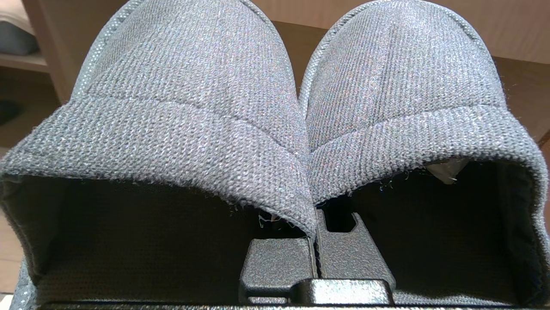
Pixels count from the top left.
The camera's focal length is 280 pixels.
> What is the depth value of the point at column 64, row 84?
66 centimetres.
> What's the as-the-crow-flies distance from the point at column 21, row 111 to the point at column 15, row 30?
56 centimetres.
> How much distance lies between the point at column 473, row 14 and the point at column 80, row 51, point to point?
87 centimetres.
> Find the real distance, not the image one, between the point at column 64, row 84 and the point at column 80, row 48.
10 centimetres.
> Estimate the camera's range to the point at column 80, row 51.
68 centimetres.
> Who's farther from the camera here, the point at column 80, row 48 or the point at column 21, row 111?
The point at column 21, row 111.
